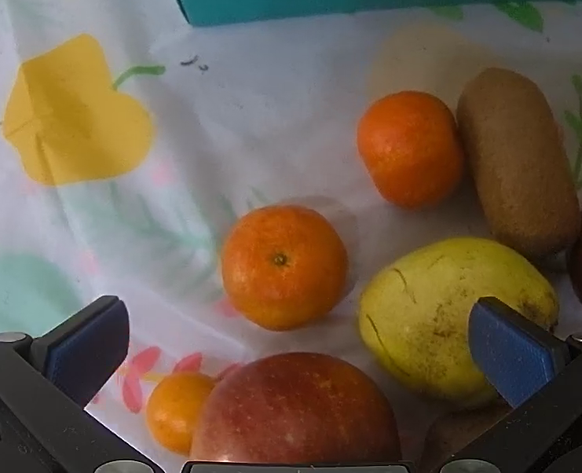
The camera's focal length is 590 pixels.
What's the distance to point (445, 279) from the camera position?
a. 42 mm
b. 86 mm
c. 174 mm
c. 174 mm

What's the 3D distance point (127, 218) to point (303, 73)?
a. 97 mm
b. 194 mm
a. 97 mm

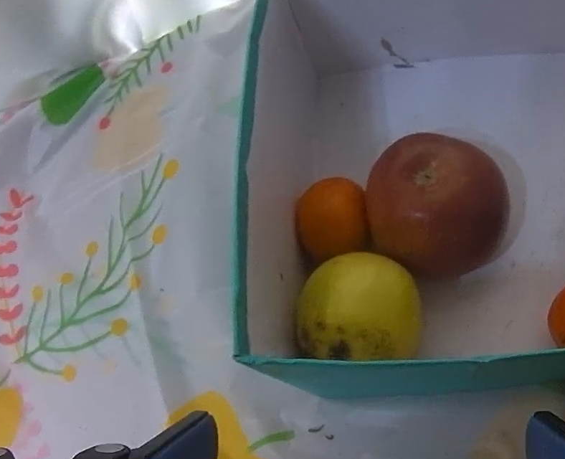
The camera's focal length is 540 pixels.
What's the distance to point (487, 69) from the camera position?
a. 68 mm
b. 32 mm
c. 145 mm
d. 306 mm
d. 306 mm

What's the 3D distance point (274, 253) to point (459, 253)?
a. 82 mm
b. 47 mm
a. 82 mm

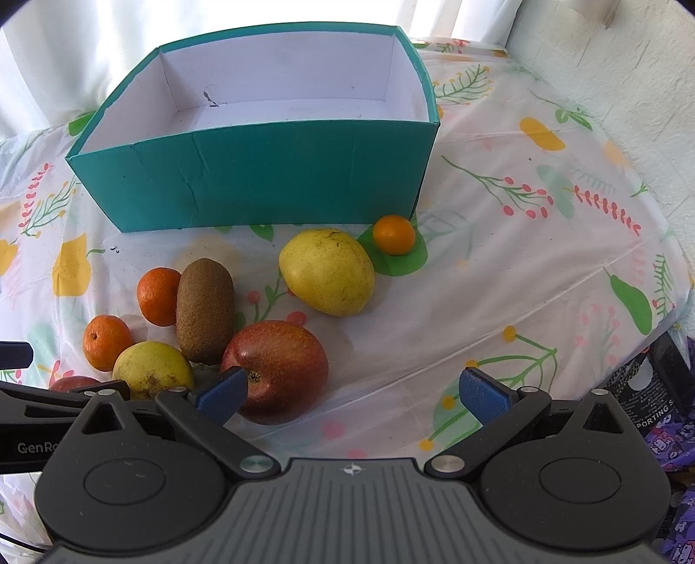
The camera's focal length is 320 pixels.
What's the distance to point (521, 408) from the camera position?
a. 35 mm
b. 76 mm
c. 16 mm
b. 76 mm

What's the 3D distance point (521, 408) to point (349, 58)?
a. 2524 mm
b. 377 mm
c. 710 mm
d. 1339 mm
b. 377 mm

